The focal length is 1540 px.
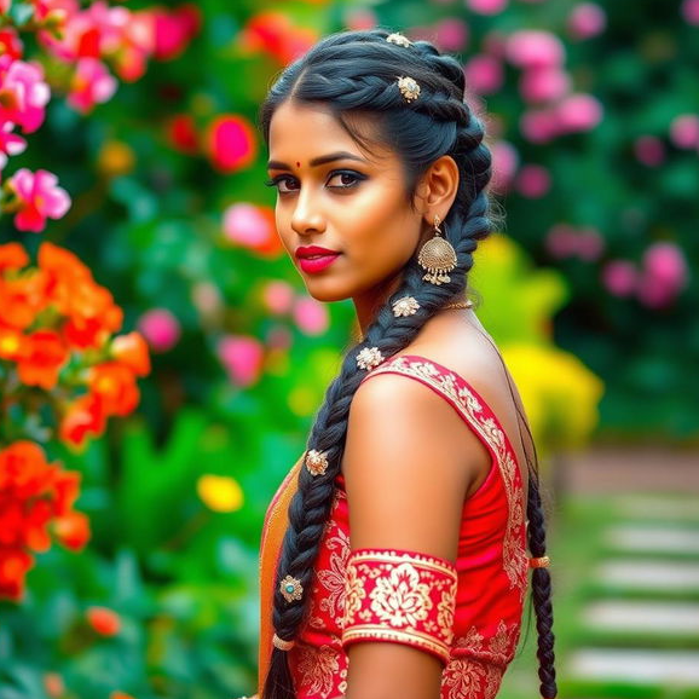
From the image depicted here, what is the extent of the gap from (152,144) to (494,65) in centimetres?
653

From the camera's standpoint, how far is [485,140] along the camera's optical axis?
6.98ft

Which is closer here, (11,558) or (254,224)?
(11,558)

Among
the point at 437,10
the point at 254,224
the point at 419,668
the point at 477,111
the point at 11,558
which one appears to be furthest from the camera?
the point at 437,10

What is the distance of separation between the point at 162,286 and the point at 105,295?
1744 millimetres

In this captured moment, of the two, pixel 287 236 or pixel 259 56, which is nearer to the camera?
pixel 287 236

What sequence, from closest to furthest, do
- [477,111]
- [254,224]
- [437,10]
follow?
[477,111]
[254,224]
[437,10]

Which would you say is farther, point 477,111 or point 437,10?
point 437,10

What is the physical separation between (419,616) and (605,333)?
1058 cm

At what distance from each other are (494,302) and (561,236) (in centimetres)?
348

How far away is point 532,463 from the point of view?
205 centimetres

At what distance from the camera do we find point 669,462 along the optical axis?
10.5m

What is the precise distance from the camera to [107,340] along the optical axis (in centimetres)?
280

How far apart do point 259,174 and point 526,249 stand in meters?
7.21

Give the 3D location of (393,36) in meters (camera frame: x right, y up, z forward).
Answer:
(0.06, 0.40, 1.98)

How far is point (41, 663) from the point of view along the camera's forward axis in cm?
322

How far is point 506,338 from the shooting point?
837 centimetres

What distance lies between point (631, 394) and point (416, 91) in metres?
9.91

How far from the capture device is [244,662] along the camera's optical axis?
4007mm

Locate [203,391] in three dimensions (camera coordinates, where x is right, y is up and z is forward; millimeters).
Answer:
(-460, -132, 4860)

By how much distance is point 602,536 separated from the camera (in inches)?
310

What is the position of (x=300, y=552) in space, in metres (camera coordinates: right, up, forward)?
(-0.06, -0.25, 1.87)

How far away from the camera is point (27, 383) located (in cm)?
273
